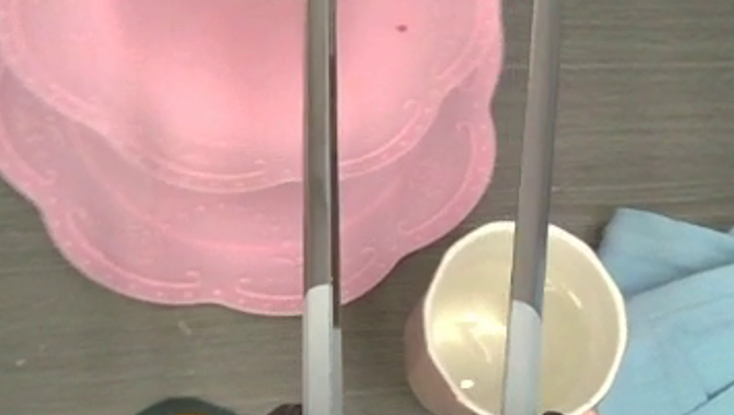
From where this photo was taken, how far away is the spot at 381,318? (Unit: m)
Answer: 0.454 m.
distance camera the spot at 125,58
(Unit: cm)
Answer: 36.3 cm.
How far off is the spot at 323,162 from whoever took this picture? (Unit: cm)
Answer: 15.3 cm.
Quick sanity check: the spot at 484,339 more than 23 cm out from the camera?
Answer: Yes.
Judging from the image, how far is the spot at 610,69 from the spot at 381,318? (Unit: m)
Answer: 0.196 m.
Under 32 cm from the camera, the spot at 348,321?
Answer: No.
